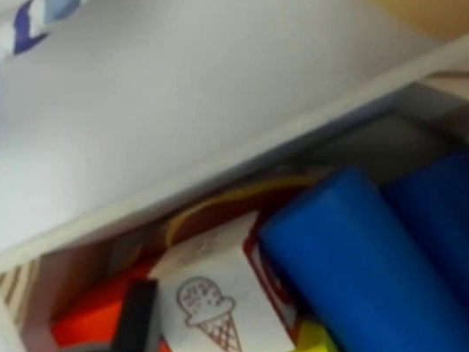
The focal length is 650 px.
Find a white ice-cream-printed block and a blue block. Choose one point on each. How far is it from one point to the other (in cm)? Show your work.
White ice-cream-printed block: pixel (227, 311), depth ≈ 15.1 cm
Blue block: pixel (340, 247), depth ≈ 14.6 cm
Gap in the image plane ≈ 3.0 cm
Depth gap = 15.1 - 14.6 = 0.5 cm
Distance = sqrt(gap in the image plane^2 + depth gap^2) = sqrt(3.0^2 + 0.5^2) = 3.0 cm
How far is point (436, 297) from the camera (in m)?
0.15
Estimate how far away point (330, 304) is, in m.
0.15
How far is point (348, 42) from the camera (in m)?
0.20
